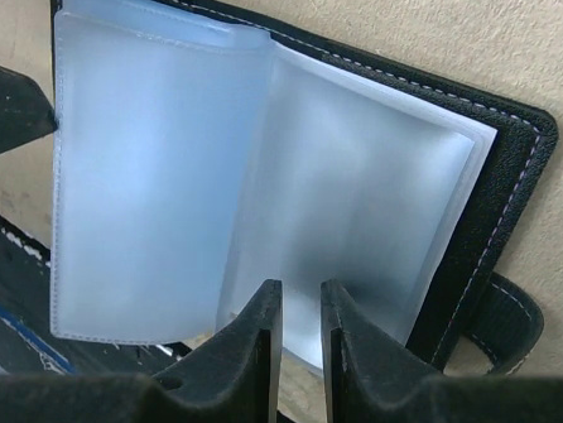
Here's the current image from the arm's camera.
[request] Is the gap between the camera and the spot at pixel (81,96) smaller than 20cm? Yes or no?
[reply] Yes.
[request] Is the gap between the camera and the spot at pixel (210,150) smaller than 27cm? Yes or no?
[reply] Yes.
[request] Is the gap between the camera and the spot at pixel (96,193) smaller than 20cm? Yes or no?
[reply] Yes.
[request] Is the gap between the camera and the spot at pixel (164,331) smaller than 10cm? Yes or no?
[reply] No.
